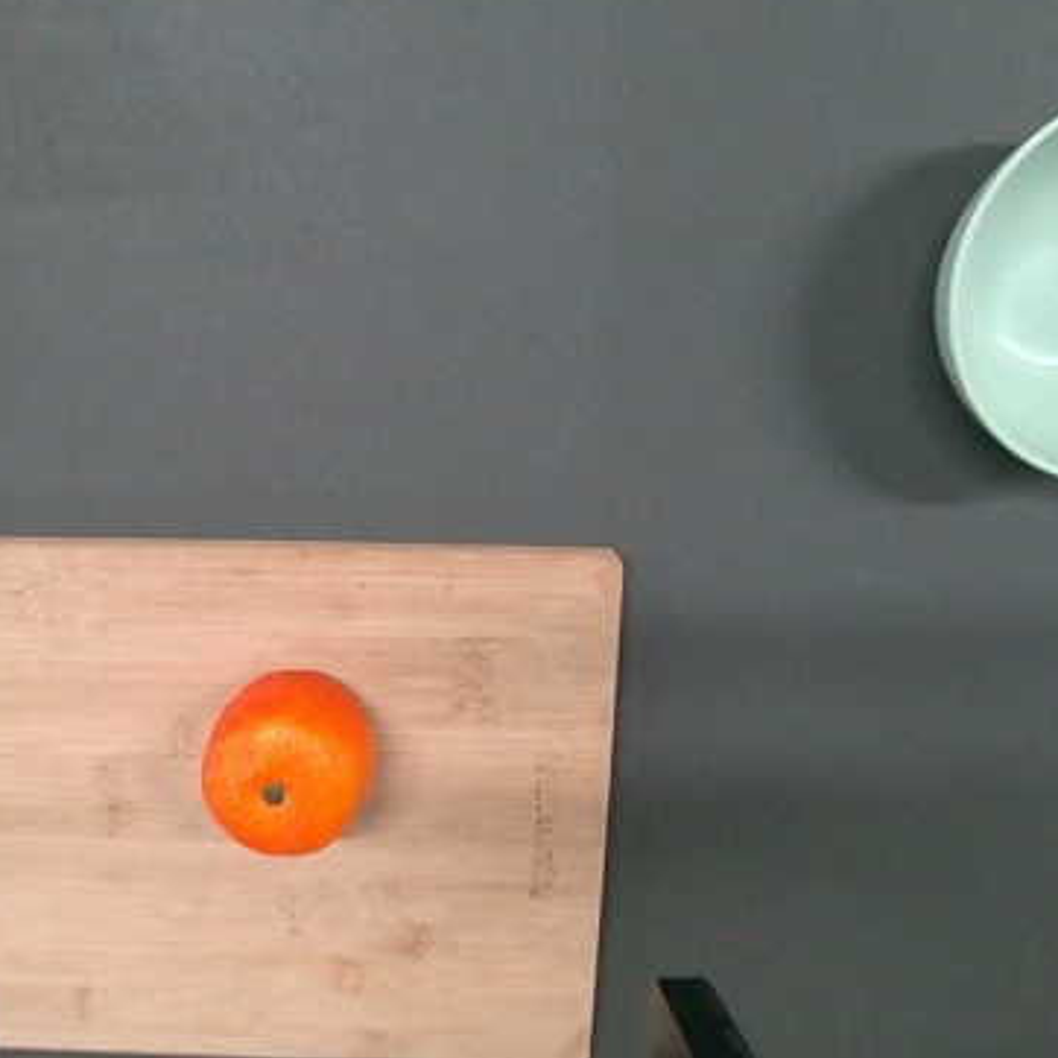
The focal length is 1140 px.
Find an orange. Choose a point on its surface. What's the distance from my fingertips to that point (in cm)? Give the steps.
Where the fingertips would meet: at (326, 1054), depth ≈ 16.4 cm
Orange: at (287, 761), depth ≈ 42.2 cm
Ahead = object depth - fingertip depth = 42.2 - 16.4 = 25.8 cm
Right of the fingertips ≈ -3.0 cm
Down from the fingertips ≈ -1.2 cm
Total distance = sqrt(ahead^2 + right^2 + down^2) = sqrt(25.8^2 + (-3.0)^2 + (-1.2)^2) = 26.0 cm
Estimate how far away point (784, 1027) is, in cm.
52.2
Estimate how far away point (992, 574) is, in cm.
46.3
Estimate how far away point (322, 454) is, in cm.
45.9
